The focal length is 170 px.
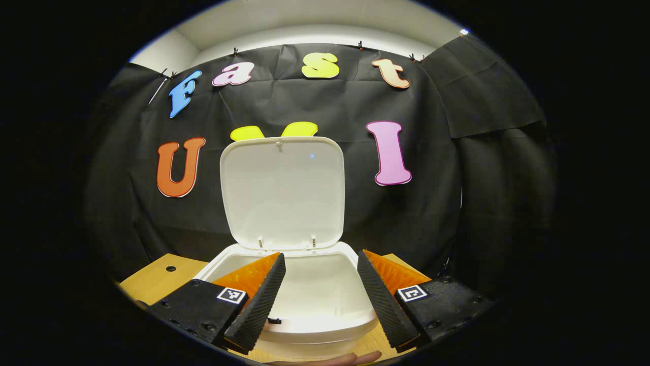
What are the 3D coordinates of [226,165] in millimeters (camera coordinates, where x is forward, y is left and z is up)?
(213, 144, 38)

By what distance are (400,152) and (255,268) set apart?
0.703 m

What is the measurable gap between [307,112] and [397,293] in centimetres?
69.0

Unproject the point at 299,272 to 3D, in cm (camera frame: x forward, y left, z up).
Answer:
(24.0, 4.0, -16.3)

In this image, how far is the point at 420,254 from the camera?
60.1cm

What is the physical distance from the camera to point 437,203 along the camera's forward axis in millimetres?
596

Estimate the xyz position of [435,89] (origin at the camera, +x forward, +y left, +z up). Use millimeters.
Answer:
(606, -662, 655)

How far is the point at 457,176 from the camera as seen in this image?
22.60 inches

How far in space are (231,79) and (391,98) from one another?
0.795 m

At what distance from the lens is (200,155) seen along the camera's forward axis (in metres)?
0.502

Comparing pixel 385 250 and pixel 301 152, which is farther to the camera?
pixel 385 250

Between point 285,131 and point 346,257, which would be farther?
point 285,131

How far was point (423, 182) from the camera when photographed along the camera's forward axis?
2.022 feet

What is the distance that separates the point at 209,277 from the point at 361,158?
2.125 ft

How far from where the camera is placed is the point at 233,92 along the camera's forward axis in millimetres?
524

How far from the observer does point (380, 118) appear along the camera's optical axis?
0.639 m

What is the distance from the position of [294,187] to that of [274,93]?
0.596 meters

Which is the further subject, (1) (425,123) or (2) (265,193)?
(1) (425,123)

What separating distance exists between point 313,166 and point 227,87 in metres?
0.708

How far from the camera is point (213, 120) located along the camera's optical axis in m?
0.511

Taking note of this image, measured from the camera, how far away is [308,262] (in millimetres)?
237
